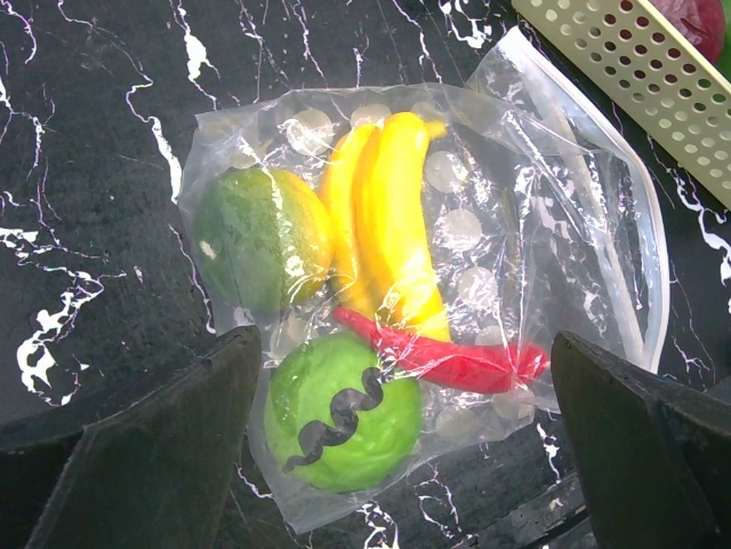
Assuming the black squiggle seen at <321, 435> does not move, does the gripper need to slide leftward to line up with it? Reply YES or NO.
YES
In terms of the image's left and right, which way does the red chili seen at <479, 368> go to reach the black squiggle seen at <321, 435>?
left
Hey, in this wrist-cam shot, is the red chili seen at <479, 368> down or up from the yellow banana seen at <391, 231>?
down
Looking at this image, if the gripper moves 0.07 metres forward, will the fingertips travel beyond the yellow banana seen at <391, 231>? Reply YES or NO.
NO
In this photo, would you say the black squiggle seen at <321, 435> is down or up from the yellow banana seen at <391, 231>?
down
